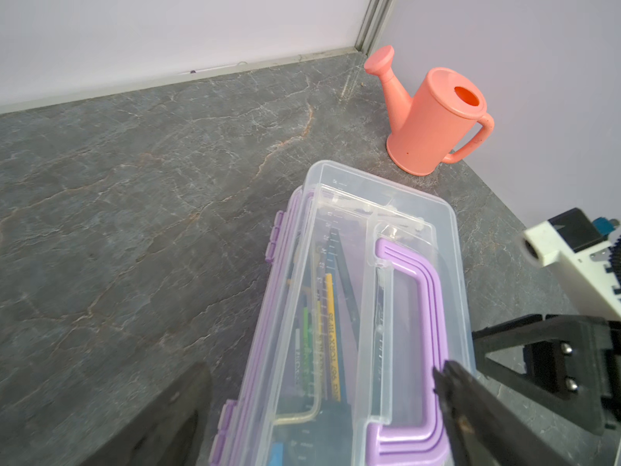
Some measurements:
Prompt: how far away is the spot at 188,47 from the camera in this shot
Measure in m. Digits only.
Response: 0.402

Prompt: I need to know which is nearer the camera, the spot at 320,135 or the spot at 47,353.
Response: spot at 47,353

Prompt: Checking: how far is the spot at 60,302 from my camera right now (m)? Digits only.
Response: 0.239

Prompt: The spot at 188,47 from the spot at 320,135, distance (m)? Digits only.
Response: 0.238

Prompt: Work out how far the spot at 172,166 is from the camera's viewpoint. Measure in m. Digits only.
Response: 0.327

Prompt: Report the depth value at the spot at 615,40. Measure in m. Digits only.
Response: 0.326

